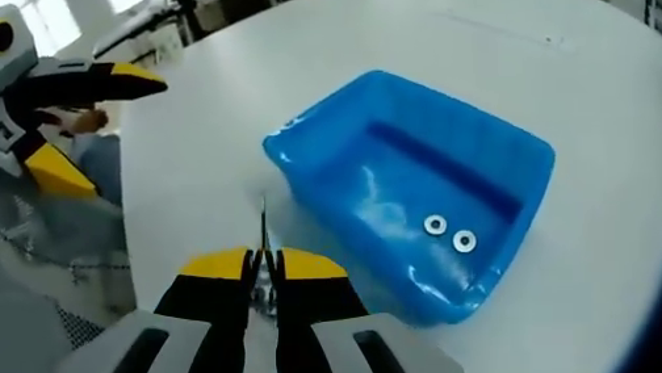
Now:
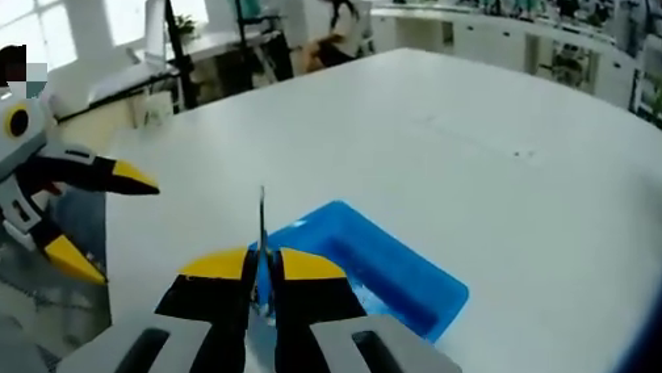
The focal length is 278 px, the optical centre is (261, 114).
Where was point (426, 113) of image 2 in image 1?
[446, 8]
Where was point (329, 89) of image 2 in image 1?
out of view
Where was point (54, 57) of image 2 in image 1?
[58, 39]
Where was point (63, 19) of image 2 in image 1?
[59, 0]
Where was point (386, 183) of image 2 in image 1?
[421, 67]
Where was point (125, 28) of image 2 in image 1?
out of view
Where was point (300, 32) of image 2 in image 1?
out of view
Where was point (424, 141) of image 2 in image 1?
[451, 29]
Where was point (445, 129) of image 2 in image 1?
[470, 19]
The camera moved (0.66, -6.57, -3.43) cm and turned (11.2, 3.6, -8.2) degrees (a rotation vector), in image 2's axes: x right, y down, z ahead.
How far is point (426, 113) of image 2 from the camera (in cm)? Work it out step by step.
In image 1: (446, 8)
Lens distortion: too large to triangulate
Depth: about 50.7 cm
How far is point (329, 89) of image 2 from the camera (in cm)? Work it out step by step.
In image 1: out of view, so can't triangulate
Depth: about 72.7 cm
